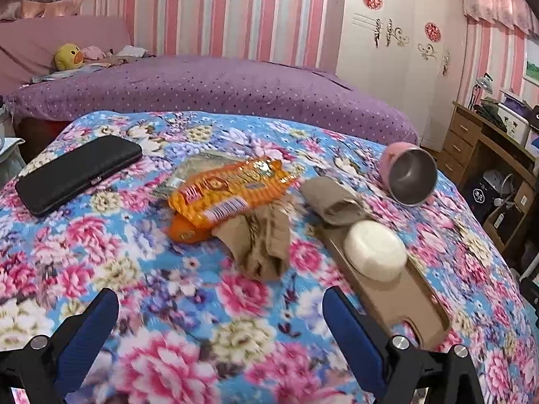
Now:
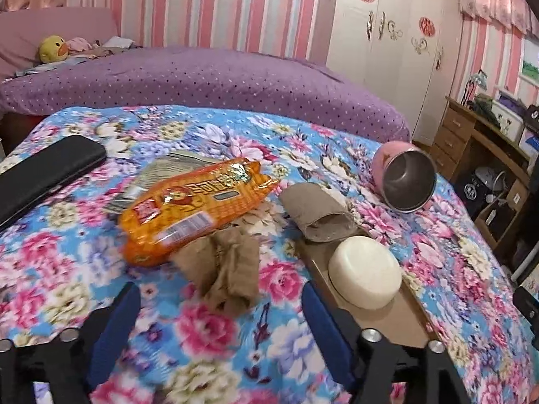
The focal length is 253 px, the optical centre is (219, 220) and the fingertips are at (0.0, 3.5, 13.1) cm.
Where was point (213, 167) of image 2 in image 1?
[241, 163]
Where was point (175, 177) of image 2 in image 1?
[210, 170]
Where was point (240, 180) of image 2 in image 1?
[265, 175]
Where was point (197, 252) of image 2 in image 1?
[236, 226]
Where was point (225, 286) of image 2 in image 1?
[263, 250]
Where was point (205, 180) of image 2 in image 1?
[236, 173]
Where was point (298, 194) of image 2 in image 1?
[315, 186]
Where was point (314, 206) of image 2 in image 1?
[330, 194]
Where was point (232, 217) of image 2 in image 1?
[261, 202]
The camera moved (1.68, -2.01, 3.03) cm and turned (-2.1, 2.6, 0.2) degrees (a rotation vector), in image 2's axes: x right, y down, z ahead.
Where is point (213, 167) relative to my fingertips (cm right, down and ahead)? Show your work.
Same point in image 1: (241, 163)
Lens distortion: too large to triangulate
Depth: about 22.8 cm
Right of the camera = (x - centre x) * depth / focal length = (213 - 219) * 22.8 / 253 = -0.5 cm
Down from the camera = (y - centre y) * depth / focal length = (167 - 220) * 22.8 / 253 = -4.8 cm
From the fingertips = (right, down, depth) - fingertips = (-0.5, -4.8, 22.8) - (0.0, 3.5, 13.1) = (-0.5, -8.3, 9.7) cm
Between the fingers? no
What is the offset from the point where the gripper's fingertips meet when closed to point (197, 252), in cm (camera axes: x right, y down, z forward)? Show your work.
Same point in image 1: (236, 226)
Lens distortion: small
With the camera's turn undone = (236, 226) rotated by (2.1, -2.6, -0.2) degrees = (224, 217)
Disparity in y = 217 - 252 = -35 px
Pixels from centre = 217 - 220 = -3 px
Depth = (focal length * move down - pixels from centre * move ahead) / disparity = (253 * (-2.01) - (-3) * 3.03) / (-35) = (-508.53 - (-9.09)) / (-35) = -499.44 / (-35) = 14.3 cm
Right of the camera = (x - centre x) * depth / focal length = (197 - 219) * 14.3 / 253 = -1.2 cm
Down from the camera = (y - centre y) * depth / focal length = (252 - 220) * 14.3 / 253 = 1.8 cm
From the fingertips = (right, down, depth) - fingertips = (-1.2, 1.8, 14.3) - (0.0, 3.5, 13.1) = (-1.2, -1.7, 1.2) cm
Between the fingers? no
